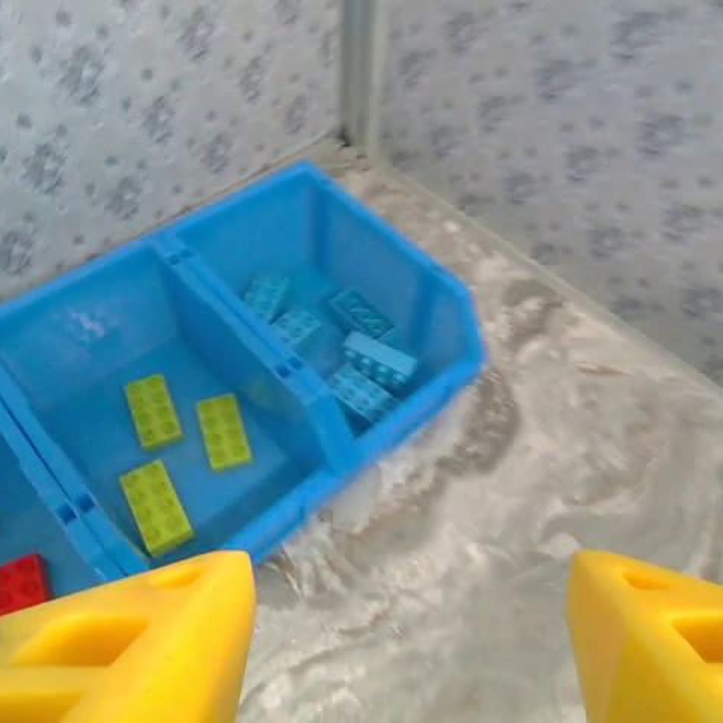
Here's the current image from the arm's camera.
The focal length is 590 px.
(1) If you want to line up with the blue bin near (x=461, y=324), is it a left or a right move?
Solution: right
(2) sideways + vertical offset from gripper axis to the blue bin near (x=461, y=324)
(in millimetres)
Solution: 44 millimetres right, 107 millimetres down
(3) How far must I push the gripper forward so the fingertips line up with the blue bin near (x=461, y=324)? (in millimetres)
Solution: 376 millimetres
